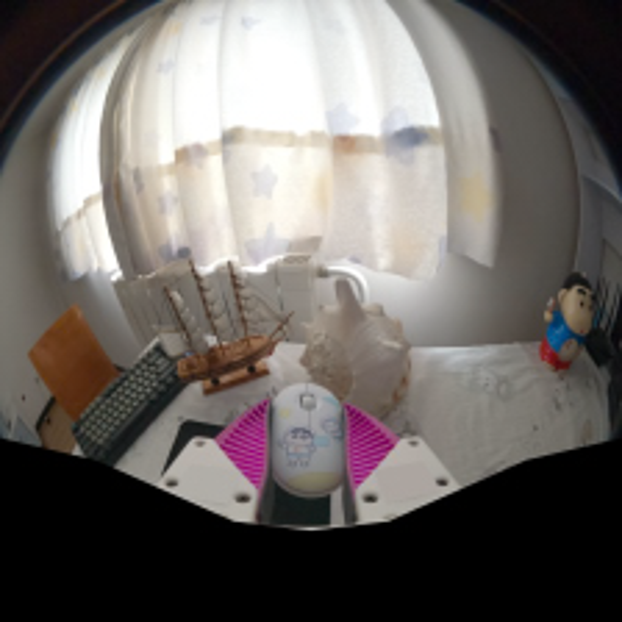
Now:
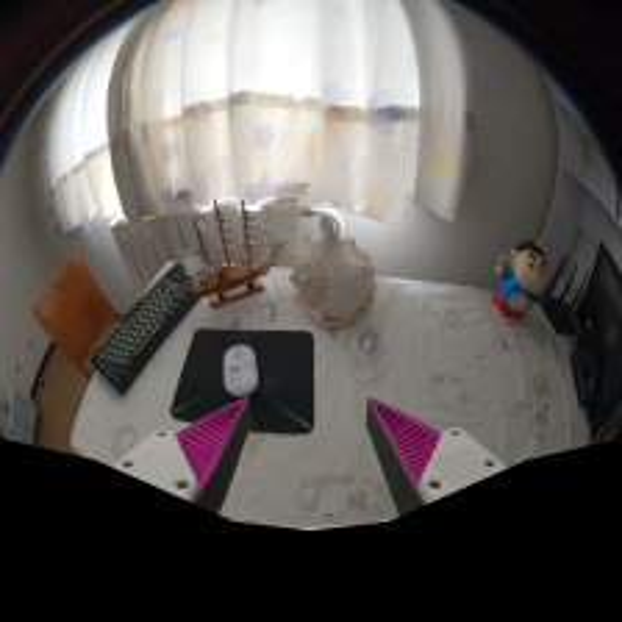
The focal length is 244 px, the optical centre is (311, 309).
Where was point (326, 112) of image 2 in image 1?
[333, 144]
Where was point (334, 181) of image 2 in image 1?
[351, 232]
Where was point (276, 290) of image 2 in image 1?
[284, 374]
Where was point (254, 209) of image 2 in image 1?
[258, 271]
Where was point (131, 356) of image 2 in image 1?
[110, 439]
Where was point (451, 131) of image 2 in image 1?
[477, 155]
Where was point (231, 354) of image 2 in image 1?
hidden
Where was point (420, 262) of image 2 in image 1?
[456, 320]
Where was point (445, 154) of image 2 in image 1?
[475, 184]
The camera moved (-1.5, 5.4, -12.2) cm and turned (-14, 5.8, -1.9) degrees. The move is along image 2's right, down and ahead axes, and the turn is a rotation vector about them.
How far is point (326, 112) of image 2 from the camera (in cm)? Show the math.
Match in image 1: (333, 144)
Lens distortion: too large to triangulate
Estimated depth: about 44.3 cm
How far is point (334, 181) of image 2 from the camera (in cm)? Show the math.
Match in image 1: (351, 232)
Lens distortion: too large to triangulate
Estimated depth: about 59.3 cm
